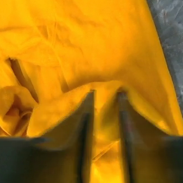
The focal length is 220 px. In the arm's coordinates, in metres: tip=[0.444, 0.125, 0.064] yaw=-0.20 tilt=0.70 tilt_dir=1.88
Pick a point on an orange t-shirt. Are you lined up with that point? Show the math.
Orange t-shirt: pixel (60, 5)
Spot straight below the gripper: (115, 89)
Offset right in the picture ≈ -0.055 m
Offset up in the picture ≈ 0.061 m
Picture right, in the arm's axes = (cos(yaw), sin(yaw)) = (cos(-0.20), sin(-0.20)) = (0.980, -0.199)
Picture up, in the arm's axes = (-sin(yaw), cos(yaw)) = (0.199, 0.980)
Move = offset right × picture right + offset up × picture up = -0.055 × (0.980, -0.199) + 0.061 × (0.199, 0.980) = (-0.042, 0.071) m
Target = tip + move = (0.444, 0.125) + (-0.042, 0.071) = (0.402, 0.196) m
Length of the move = √((-0.042)² + 0.071²) = 0.082 m
Lined up (within 0.02 m)? 0.082 ≥ 0.02, so no
